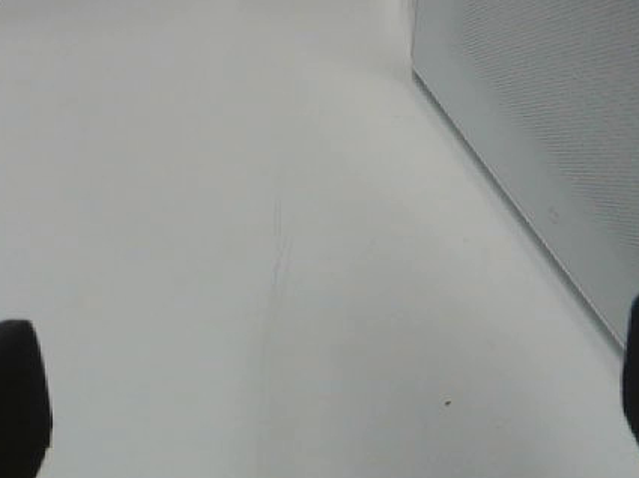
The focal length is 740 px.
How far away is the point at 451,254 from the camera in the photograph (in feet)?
1.421

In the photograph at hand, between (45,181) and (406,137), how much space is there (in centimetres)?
23.4

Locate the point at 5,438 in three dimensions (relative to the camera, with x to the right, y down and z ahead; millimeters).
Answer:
(-45, 28, 111)

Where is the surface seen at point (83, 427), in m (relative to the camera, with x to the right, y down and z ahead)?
(-0.115, 0.091, 0.376)

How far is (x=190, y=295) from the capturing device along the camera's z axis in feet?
1.380

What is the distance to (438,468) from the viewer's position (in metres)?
0.359

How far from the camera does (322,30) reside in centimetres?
56.4

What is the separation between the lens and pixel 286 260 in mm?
434

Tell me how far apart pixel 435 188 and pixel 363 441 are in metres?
0.169

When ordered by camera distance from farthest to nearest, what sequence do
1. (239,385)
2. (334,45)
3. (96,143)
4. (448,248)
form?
1. (334,45)
2. (96,143)
3. (448,248)
4. (239,385)

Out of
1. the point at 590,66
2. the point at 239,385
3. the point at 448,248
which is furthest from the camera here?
the point at 448,248

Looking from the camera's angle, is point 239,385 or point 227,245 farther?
point 227,245

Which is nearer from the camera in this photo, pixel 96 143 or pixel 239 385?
pixel 239 385

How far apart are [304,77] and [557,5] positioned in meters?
0.225

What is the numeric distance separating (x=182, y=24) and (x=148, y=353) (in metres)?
0.287

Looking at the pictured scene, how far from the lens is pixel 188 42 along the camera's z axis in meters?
0.559

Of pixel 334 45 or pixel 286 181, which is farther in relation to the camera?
pixel 334 45

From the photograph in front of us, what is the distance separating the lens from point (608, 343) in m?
0.396

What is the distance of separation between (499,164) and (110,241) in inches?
9.48

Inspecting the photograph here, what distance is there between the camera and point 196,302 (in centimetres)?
41.8

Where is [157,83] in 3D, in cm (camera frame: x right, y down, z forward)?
(-11.7, -11.2, 53.1)

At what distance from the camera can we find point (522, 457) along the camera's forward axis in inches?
14.19

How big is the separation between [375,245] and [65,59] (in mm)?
284
